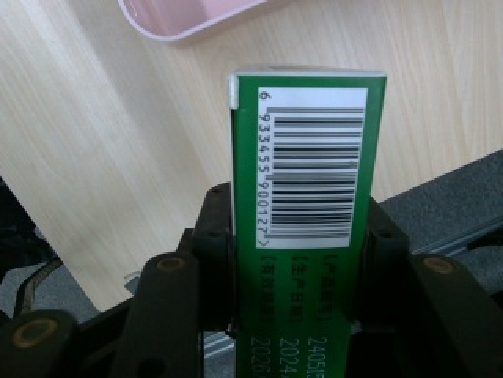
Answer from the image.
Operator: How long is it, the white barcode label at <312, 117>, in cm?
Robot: 3.4 cm
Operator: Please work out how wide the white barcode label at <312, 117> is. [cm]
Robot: 2.1 cm
